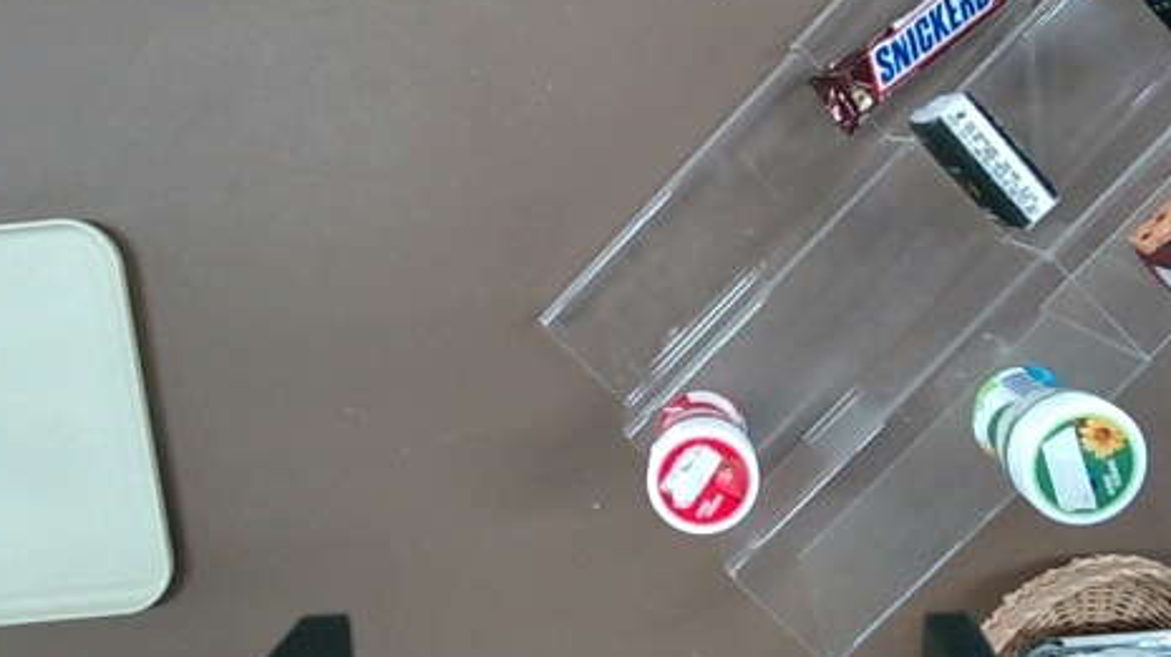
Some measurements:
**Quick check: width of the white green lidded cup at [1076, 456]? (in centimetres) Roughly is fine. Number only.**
5

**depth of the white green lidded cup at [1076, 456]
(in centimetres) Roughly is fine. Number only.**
38

